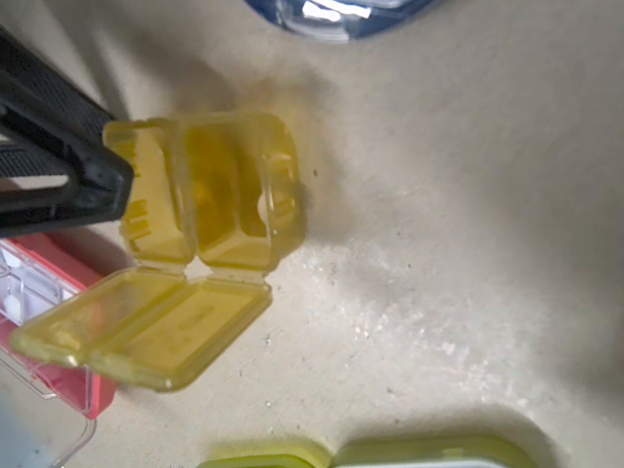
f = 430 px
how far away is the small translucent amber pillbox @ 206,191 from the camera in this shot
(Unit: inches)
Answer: 4.8 inches.
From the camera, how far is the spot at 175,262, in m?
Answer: 0.130 metres.
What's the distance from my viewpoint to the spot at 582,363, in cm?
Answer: 10.7 centimetres.
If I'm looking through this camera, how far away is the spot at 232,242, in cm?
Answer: 12.3 centimetres.
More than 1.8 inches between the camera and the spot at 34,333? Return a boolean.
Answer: True
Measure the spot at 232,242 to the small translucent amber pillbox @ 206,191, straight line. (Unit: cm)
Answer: 1.5 centimetres.
